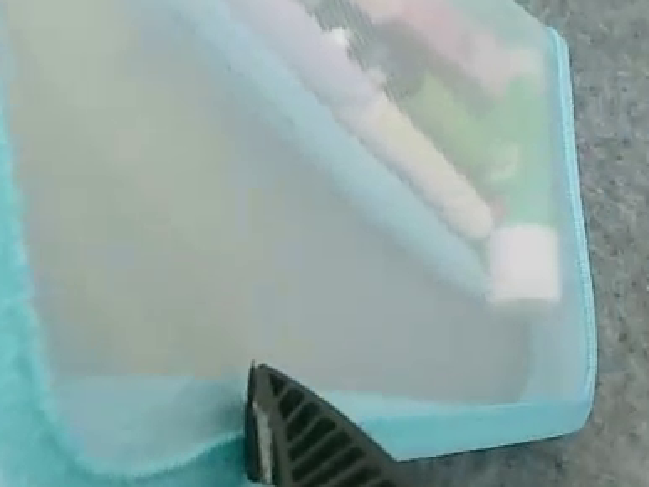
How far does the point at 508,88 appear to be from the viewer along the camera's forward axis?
10.77 inches

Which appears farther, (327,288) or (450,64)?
(450,64)

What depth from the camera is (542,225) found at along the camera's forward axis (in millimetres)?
261

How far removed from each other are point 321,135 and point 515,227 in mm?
74

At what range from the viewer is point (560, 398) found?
9.49 inches

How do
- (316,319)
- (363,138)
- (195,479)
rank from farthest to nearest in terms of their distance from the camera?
1. (363,138)
2. (316,319)
3. (195,479)

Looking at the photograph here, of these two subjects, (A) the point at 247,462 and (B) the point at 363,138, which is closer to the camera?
(A) the point at 247,462

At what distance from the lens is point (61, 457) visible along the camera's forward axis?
0.088 meters

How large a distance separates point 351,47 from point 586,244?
4.06 inches

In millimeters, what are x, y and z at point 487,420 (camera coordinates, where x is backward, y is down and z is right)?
(-222, 51, 47)

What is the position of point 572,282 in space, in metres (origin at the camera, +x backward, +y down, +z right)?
(-0.258, 0.013, 0.082)

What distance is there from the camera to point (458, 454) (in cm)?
22.3

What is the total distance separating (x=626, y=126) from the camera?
288 millimetres

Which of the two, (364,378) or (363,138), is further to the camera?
(363,138)

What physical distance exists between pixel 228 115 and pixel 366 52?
59 mm

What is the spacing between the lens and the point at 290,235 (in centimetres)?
21.3

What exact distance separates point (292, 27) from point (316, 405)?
0.158m

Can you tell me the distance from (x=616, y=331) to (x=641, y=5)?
0.445 ft

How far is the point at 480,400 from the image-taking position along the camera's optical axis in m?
0.235

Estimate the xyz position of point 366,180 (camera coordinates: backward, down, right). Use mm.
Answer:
(-238, -20, 13)

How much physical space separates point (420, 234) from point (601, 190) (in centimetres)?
7.5

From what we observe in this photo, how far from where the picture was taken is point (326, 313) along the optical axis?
20.9 cm

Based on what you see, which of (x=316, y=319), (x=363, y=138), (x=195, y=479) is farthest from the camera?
(x=363, y=138)
